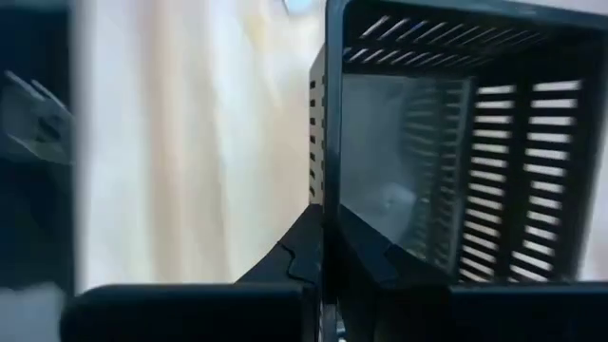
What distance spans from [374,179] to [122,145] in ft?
0.80

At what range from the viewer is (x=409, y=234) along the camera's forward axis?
0.20 meters

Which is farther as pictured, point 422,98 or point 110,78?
point 110,78

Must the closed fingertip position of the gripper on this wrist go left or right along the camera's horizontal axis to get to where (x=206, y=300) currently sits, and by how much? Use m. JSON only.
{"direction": "left", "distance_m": 0.021}

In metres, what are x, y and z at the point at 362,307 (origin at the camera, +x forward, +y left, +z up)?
(0.070, -0.014, -0.032)

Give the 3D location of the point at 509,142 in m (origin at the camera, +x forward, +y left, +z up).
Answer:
(0.179, -0.122, 0.015)

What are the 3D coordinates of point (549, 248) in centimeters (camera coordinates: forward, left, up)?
(15.4, -12.5, -4.0)

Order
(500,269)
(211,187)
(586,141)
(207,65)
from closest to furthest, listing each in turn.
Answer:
(586,141), (500,269), (211,187), (207,65)

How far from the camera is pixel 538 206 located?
0.16 metres

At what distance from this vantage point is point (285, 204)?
0.25 meters

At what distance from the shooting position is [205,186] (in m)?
0.27

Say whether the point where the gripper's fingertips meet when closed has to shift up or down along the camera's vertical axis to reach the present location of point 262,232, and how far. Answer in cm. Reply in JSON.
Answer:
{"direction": "down", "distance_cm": 3.3}

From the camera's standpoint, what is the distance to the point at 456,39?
0.14 metres

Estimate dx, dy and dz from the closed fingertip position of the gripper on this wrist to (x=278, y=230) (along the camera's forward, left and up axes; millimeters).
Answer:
(140, 29, -31)

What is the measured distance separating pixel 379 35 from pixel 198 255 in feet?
0.71

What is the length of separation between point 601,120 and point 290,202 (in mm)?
191

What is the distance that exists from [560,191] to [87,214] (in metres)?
0.36

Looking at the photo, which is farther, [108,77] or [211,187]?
[108,77]

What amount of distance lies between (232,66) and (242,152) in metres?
0.08

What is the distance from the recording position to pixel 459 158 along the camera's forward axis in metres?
0.20

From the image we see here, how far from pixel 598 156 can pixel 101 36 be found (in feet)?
1.39

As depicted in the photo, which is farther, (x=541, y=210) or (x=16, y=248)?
(x=16, y=248)

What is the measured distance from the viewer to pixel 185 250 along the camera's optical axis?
262 mm

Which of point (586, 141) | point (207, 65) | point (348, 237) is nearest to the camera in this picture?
point (348, 237)

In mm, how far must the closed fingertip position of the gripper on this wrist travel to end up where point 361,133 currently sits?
96

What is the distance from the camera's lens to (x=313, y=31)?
278mm

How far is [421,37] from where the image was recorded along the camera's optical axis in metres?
0.14
